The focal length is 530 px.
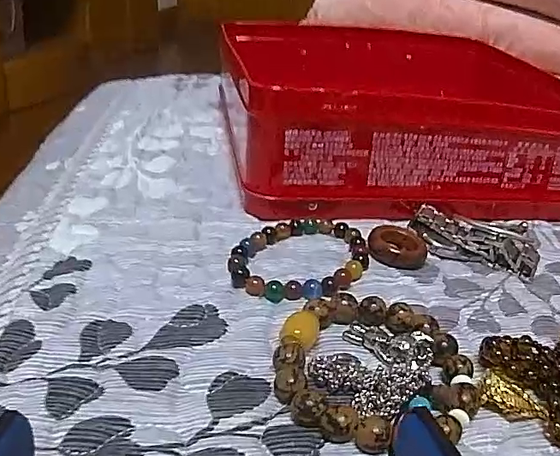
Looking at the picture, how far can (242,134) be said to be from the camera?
27.5 centimetres

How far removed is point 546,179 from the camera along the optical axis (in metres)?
0.283

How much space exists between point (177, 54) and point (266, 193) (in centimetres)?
274.3

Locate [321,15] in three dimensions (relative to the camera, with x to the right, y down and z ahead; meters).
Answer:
(0.097, -0.454, 1.063)

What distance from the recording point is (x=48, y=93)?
6.296 ft

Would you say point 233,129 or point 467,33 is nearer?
point 233,129

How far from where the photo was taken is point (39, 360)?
0.559 ft

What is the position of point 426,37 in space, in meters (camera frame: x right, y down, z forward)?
(0.140, -0.178, 0.458)

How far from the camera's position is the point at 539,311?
21.8 cm

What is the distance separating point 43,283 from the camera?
209mm

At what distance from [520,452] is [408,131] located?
160 millimetres

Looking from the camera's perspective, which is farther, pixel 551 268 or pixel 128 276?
pixel 551 268

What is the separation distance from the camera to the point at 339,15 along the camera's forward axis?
1.042 m

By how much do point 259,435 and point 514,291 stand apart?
0.144 meters

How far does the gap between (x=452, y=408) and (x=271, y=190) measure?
142 millimetres

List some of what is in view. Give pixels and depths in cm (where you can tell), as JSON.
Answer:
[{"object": "red tin", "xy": [420, 133], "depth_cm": 25.6}, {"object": "silver pendant chain", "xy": [380, 375]}]

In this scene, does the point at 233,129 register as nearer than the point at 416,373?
No

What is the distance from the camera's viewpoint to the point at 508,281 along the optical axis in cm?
23.7
